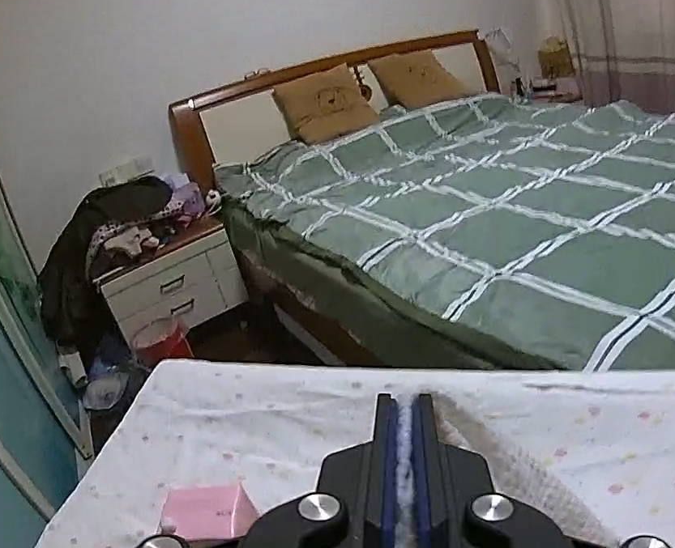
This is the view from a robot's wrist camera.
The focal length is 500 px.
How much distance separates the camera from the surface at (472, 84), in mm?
2851
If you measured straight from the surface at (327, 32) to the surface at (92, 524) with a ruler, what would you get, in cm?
261.0
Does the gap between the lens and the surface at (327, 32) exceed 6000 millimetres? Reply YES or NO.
NO
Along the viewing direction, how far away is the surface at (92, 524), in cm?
40.5
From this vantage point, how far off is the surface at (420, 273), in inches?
43.6
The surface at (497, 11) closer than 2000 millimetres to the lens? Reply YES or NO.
NO
